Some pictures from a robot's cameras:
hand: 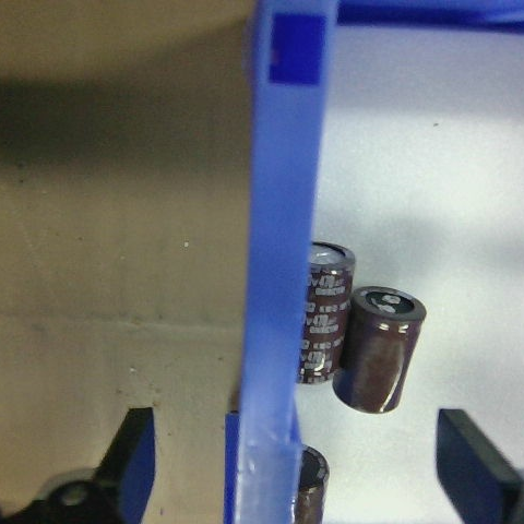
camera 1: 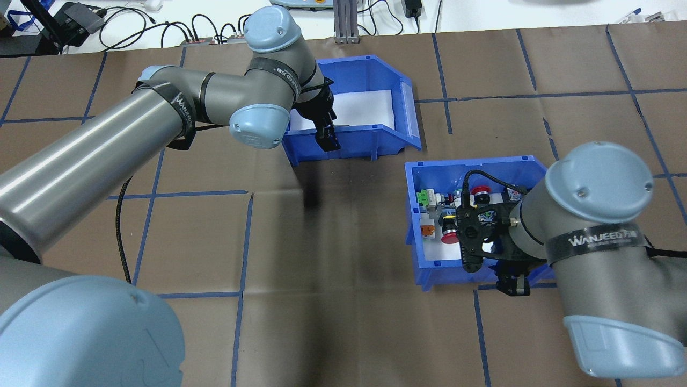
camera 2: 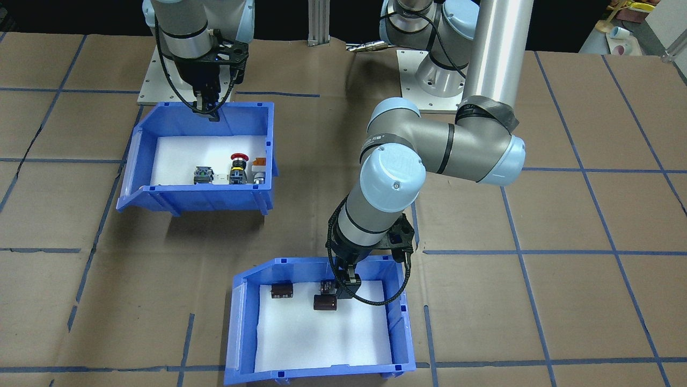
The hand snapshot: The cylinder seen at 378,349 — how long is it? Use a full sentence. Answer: Judging from the image, the cylinder seen at 378,349 is about 5.7 cm long.
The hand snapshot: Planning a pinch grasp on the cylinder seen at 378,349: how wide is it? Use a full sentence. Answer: A grasp on the cylinder seen at 378,349 requires a jaw opening of about 2.9 cm.
